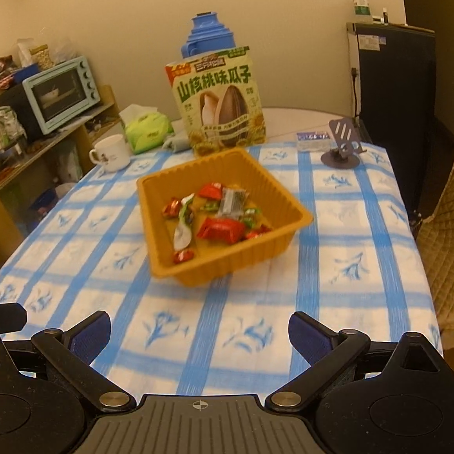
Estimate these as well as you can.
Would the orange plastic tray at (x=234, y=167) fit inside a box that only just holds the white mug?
no
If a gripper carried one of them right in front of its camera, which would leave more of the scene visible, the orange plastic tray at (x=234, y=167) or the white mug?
the white mug
